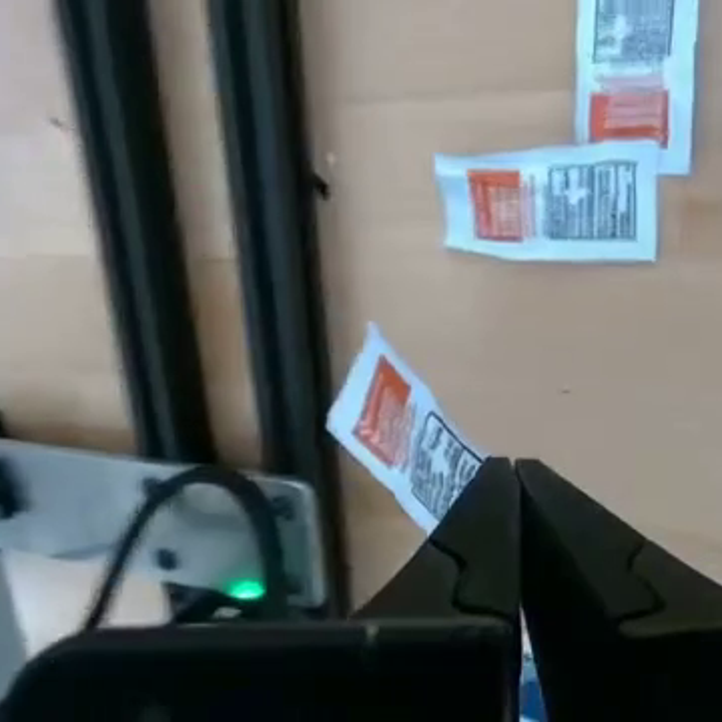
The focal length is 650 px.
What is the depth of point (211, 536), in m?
0.23
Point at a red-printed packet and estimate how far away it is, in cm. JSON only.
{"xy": [636, 33], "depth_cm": 16.6}
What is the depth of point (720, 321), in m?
0.18
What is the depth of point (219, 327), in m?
0.23
